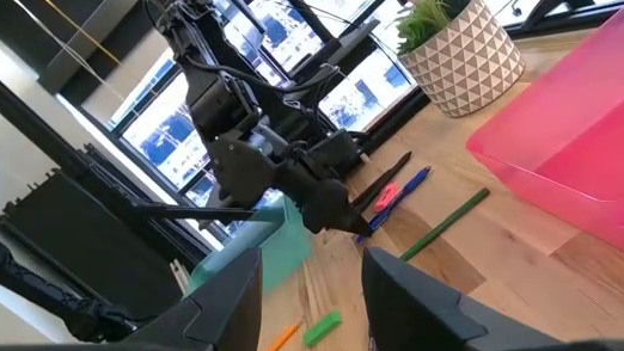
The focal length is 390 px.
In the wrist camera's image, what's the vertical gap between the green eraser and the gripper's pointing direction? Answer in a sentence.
Offset is 22.7 centimeters down.
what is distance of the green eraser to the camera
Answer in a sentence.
The depth is 43.3 centimeters.
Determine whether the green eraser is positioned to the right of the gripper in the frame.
yes
